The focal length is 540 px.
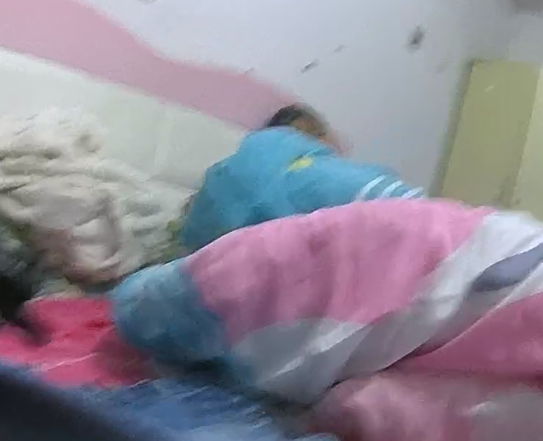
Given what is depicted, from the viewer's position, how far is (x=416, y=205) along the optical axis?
52.0cm

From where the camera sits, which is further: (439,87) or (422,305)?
(439,87)

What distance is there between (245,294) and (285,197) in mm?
248

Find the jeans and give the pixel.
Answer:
[111, 419]

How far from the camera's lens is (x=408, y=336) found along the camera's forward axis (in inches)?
18.07

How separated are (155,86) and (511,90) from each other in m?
1.46

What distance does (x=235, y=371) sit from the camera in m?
0.55

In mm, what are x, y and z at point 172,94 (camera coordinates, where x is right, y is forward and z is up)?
(-231, 1262, 301)

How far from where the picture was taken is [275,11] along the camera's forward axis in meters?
1.49

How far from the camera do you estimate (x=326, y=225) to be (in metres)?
0.53

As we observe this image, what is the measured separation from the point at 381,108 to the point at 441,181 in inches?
19.87

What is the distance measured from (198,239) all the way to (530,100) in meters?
1.67

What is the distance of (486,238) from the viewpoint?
1.542ft

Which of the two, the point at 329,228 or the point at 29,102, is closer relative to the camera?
the point at 329,228

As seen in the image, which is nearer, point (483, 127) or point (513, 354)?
point (513, 354)

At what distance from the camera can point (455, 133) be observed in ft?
7.21

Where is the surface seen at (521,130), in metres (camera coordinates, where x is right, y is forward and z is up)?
(0.942, 1.968, 0.385)

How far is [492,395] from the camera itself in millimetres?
440
